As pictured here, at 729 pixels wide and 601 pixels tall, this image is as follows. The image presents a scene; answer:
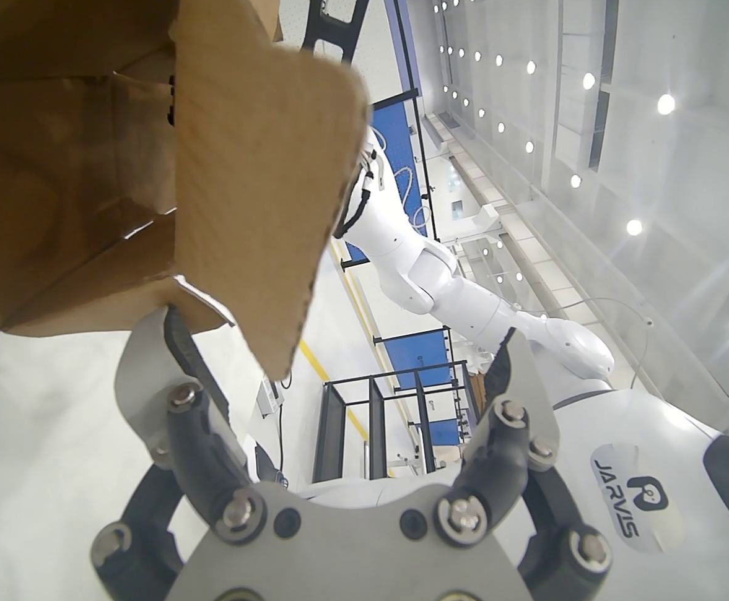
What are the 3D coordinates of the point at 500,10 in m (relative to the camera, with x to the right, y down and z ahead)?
(2.297, -4.909, 4.920)

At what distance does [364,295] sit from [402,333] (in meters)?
0.718

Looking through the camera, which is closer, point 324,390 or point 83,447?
point 83,447

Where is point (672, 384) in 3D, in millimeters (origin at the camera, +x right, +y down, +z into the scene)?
(3987, 1067, 3647)

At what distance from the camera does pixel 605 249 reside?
4.325 metres

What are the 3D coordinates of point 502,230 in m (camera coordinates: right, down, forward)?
(2.724, -1.385, 5.991)

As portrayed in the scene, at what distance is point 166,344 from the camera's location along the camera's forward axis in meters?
0.088

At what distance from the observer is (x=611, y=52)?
3475 millimetres

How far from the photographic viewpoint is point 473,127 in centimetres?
664.9

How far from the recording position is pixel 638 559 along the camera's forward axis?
0.229 metres

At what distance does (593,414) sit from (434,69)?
7.956 meters

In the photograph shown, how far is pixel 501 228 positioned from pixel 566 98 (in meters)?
2.276

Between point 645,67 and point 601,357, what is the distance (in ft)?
15.428

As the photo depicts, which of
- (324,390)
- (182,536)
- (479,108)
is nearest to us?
(182,536)

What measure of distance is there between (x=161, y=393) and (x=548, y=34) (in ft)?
20.594

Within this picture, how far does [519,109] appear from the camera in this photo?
5.233 m

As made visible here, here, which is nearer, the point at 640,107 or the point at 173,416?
the point at 173,416

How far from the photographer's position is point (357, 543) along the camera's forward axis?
2.04 inches

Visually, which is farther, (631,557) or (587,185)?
(587,185)

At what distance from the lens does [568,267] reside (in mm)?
5019

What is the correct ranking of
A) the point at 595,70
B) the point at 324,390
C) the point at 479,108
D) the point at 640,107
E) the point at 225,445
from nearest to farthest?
the point at 225,445
the point at 324,390
the point at 640,107
the point at 595,70
the point at 479,108

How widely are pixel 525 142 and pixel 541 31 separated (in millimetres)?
1609

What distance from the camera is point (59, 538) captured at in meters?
0.181
